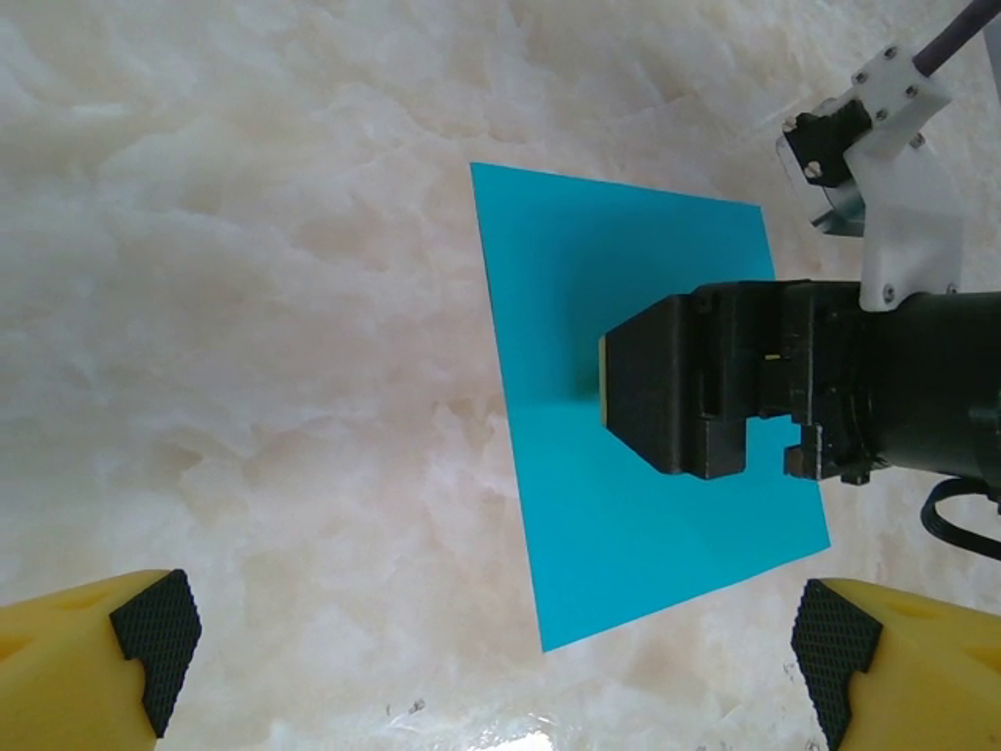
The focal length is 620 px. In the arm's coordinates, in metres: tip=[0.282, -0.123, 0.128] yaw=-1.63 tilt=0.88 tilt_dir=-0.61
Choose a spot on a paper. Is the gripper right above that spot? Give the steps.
Paper: at (617, 517)
Where the gripper would land: (291, 571)
Gap right in the picture ≈ 0.133 m
Gap up in the picture ≈ 0.020 m
Picture right, in the arm's axes = (cos(yaw), sin(yaw)) = (cos(-1.63), sin(-1.63)) = (-0.059, -0.998)
Picture up, in the arm's axes = (-sin(yaw), cos(yaw)) = (0.998, -0.059)
Move = gap right × picture right + gap up × picture up = 0.133 × (-0.059, -0.998) + 0.020 × (0.998, -0.059) = (0.012, -0.134) m
Target = tip + move = (0.282, -0.123) + (0.012, -0.134) = (0.294, -0.257) m
Length of the move = √(0.012² + (-0.134)²) = 0.135 m
Lined up (within 0.02 m)? 0.135 ≥ 0.02, so no
